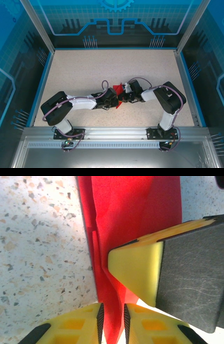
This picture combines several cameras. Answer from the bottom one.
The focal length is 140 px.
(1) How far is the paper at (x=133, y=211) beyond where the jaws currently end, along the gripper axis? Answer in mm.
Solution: Approximately 41 mm
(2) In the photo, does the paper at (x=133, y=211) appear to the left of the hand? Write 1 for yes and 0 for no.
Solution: 0
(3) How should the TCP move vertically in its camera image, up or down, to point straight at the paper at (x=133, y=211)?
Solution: Up
